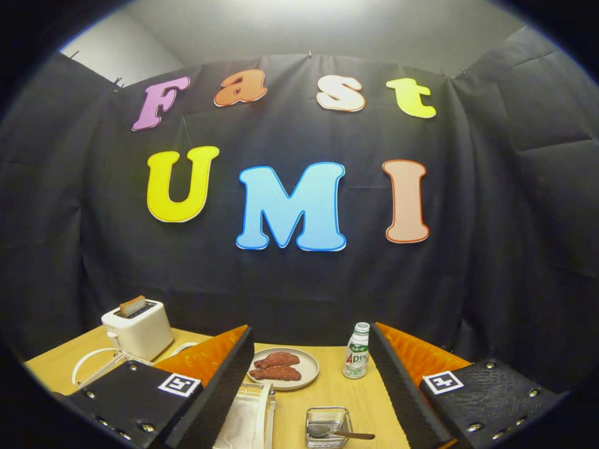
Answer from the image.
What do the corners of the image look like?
Dark and rounded off
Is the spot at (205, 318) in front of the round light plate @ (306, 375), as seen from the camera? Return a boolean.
false
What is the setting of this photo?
It is an indoor tabletop set up in front of a black cloth backdrop.
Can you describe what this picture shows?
A wide-angle view between two gripper fingers shows a table with a toaster, a plate of reddish-brown food, a bottle and a clear container, with colourful letters reading "Fast UMI" on a black curtain behind.
